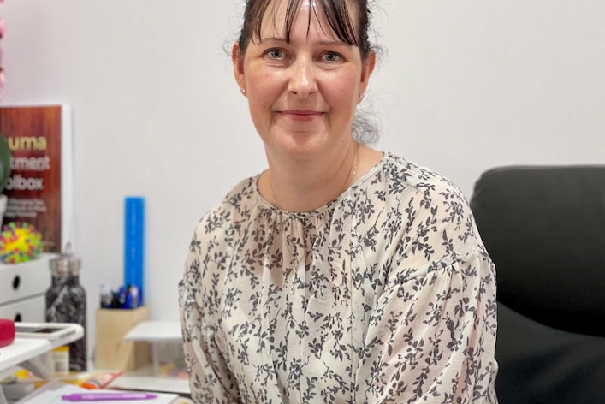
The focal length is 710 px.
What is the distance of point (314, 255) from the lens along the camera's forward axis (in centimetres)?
116

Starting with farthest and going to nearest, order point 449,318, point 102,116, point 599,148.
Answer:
point 102,116
point 599,148
point 449,318

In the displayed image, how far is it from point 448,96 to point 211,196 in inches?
24.4

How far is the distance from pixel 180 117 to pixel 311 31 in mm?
767

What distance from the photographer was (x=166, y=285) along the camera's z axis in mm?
1817

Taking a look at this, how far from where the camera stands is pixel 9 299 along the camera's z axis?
171 cm

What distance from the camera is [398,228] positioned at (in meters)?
1.10

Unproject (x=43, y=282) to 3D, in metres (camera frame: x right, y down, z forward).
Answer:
(-0.67, 0.21, 1.82)

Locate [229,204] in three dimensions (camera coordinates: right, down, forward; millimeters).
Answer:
(-134, 5, 1312)

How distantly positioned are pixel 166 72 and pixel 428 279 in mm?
1005

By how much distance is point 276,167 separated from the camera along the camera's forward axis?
118 centimetres

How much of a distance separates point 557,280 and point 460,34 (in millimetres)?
608

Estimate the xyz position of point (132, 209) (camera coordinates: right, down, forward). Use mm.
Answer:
(-432, 18, 1795)

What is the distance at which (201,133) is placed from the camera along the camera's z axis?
5.76 feet

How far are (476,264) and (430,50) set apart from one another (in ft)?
2.23

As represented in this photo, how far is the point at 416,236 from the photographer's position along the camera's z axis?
42.3 inches

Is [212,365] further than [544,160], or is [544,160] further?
[544,160]

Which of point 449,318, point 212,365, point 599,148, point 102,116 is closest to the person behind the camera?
point 449,318

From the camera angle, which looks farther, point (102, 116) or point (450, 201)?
point (102, 116)

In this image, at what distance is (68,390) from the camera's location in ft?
4.75

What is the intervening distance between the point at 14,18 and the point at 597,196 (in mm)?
1524

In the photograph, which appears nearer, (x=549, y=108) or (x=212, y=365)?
(x=212, y=365)

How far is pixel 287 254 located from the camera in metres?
1.20
